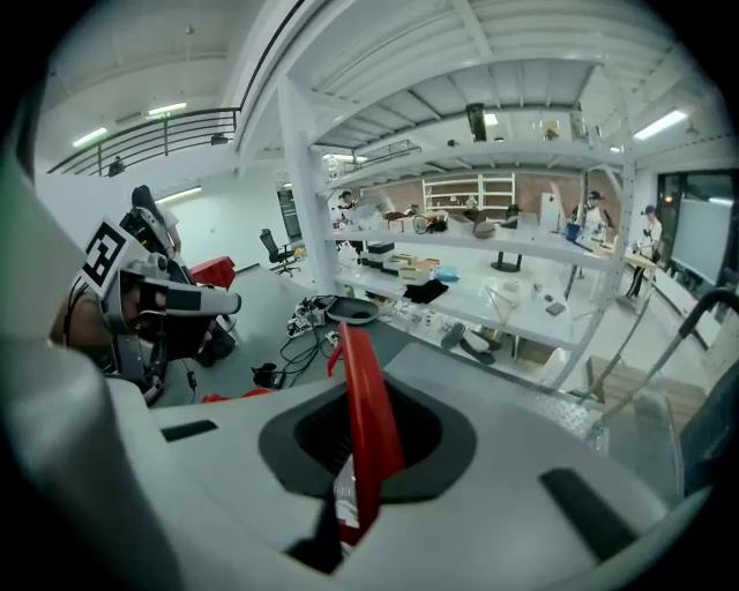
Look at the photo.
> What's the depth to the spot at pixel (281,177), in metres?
It's roughly 4.610 m from the lens.
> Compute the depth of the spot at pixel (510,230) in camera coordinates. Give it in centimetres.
Roughly 77.8 cm.
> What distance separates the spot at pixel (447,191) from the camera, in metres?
About 5.070 m from the camera.
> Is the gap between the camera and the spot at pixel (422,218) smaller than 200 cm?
Yes
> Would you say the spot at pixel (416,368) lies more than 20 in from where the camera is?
Yes
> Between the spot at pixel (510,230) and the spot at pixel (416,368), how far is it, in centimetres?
Approximately 89.5 cm.
